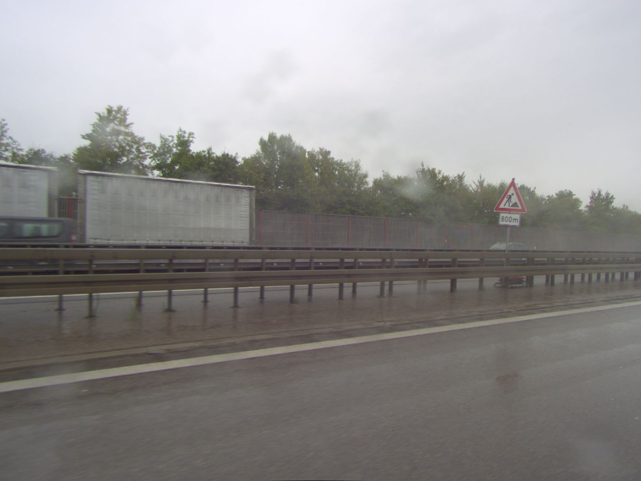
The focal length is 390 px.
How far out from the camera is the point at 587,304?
32.6ft

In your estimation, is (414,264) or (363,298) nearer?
(363,298)

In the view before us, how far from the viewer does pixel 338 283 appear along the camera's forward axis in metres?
9.62

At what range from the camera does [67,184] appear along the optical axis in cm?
1607

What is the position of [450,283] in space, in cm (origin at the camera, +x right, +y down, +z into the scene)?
(385, 121, 1167)

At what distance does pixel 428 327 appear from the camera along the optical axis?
23.1 feet

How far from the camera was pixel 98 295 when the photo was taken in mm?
6814

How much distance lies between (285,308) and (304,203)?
942 inches

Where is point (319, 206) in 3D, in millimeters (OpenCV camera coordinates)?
(-93, -2763, 33083)

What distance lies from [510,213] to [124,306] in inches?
459

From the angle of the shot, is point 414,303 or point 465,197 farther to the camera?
point 465,197

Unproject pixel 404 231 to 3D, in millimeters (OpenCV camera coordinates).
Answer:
(7804, -848, 36873)

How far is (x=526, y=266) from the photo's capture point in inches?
508

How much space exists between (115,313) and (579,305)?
10.5 meters

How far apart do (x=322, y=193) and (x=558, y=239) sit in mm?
22535

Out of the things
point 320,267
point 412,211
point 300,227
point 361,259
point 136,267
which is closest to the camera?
point 136,267

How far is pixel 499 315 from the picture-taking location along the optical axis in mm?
8162

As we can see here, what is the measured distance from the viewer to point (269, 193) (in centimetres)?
2067

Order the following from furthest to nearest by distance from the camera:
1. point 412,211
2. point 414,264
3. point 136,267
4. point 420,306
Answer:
point 412,211 > point 414,264 > point 420,306 > point 136,267

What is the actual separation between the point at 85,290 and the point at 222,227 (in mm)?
13056

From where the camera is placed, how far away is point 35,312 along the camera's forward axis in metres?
6.60

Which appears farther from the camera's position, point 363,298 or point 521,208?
point 521,208

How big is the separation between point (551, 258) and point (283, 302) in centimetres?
906
